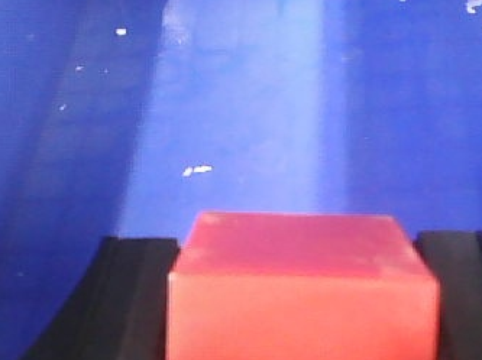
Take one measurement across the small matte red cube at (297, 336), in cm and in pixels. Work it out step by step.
Real size ≈ 3.4 cm
Edges: (167, 336), (439, 336)
Size in pixels = 439 - 167 = 272 px
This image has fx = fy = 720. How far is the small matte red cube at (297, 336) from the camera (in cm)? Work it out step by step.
Distance = focal length · real size / size in pixels = 720 · 3.4 / 272 = 9.0 cm
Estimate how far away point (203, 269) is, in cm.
9.1
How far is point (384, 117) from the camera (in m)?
0.452
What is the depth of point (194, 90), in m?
0.485
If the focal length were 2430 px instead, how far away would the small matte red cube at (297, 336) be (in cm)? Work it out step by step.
Distance = focal length · real size / size in pixels = 2430 · 3.4 / 272 = 30.4 cm
